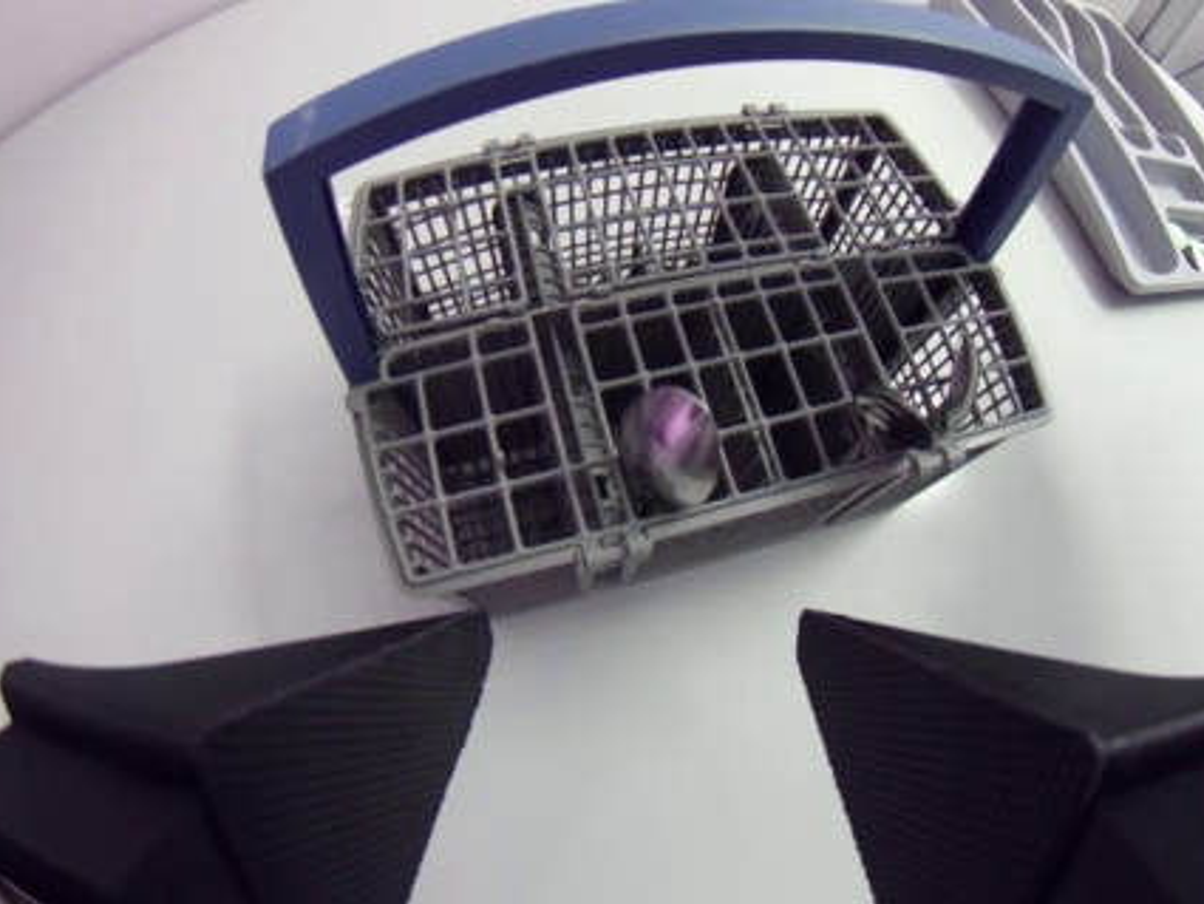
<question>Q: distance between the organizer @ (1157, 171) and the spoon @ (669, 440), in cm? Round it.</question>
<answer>Approx. 57 centimetres.</answer>
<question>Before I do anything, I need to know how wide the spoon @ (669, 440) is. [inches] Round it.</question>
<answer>Approx. 1 inch.</answer>
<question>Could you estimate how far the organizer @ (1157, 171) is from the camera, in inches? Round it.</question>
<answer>Approx. 15 inches.</answer>
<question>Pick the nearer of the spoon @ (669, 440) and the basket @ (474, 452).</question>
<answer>The spoon.</answer>
